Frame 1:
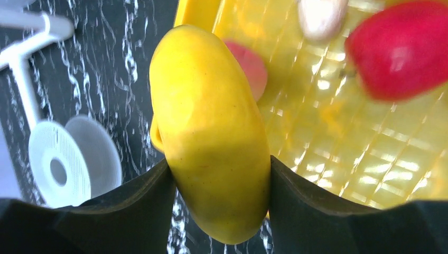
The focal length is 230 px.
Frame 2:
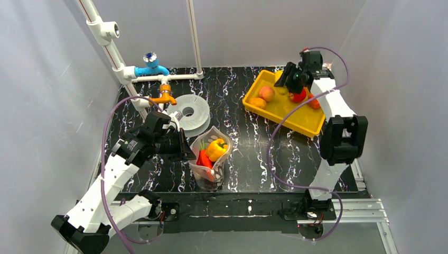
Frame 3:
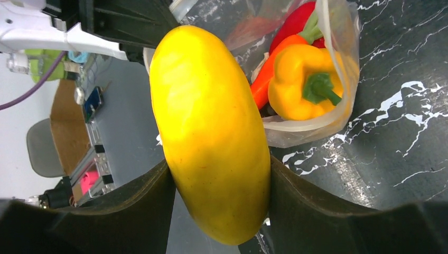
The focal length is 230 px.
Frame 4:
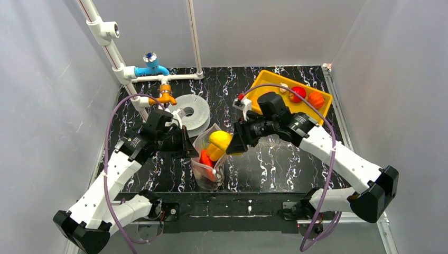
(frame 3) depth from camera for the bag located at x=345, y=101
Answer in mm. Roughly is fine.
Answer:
170 millimeters
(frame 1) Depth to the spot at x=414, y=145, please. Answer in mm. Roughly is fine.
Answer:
225 millimeters
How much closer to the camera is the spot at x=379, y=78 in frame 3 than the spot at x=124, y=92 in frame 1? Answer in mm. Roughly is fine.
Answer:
112 millimeters
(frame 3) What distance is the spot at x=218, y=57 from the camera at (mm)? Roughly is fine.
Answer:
102 millimeters
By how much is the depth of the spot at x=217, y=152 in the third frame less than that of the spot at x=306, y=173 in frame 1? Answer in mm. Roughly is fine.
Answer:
179 millimeters
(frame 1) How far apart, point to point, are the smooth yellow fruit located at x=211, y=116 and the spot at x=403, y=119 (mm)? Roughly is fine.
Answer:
223 millimeters
